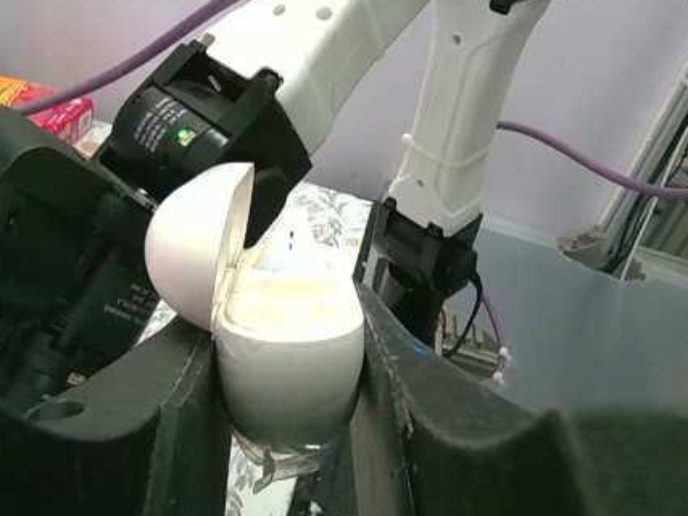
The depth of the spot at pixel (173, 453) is 7.2 centimeters.
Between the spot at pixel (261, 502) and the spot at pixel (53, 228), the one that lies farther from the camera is the spot at pixel (261, 502).
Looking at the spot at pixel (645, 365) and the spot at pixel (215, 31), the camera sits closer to the spot at pixel (215, 31).
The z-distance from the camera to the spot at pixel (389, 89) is 80.0 centimeters.
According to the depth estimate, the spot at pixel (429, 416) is 7.5 centimeters from the camera.
